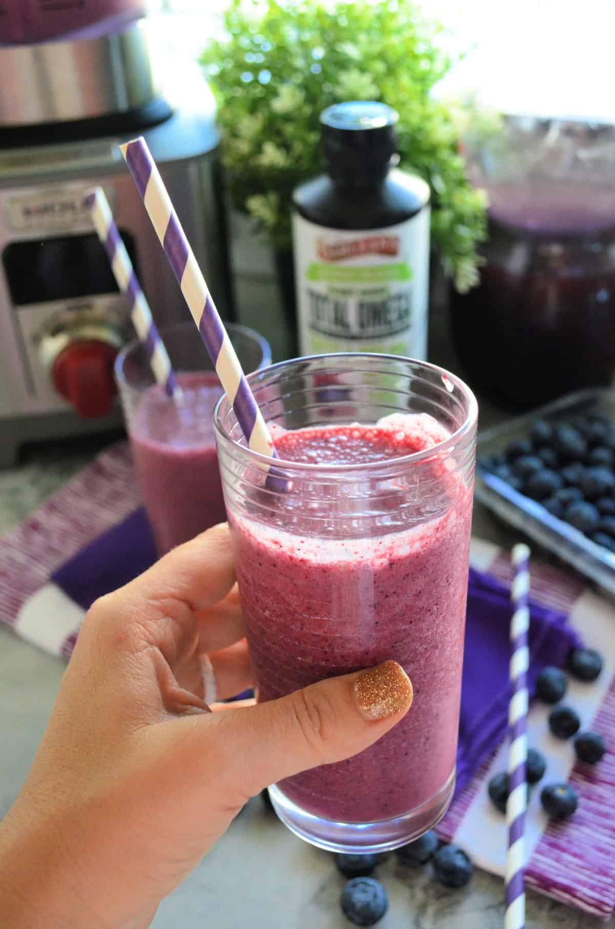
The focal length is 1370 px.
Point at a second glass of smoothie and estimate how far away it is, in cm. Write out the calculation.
Pixel: (360, 573)
Opposite edges: (345, 354), (374, 848)
Size in pixels = √((374 - 345)² + (848 - 354)²) = 495 px
Real size ≈ 16.5 cm
Depth = focal length · real size / size in pixels = 1370 · 16.5 / 495 = 45.7 cm
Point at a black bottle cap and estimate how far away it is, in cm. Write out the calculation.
Pixel: (359, 140)
Opposite edges: (351, 182), (365, 100)
Size in pixels = √((365 - 351)² + (182 - 100)²) = 83 px
Real size ≈ 3.7 cm
Depth = focal length · real size / size in pixels = 1370 · 3.7 / 83 = 61.1 cm
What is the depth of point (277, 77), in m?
0.706
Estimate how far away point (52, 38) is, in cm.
62.9
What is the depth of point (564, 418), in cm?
71.5
